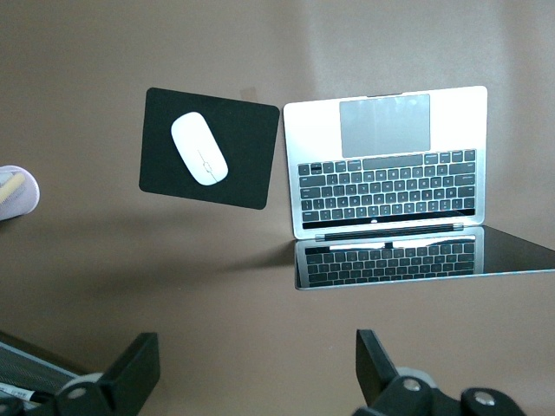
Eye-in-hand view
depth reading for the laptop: 51.5 cm
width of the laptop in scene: 29.9 cm
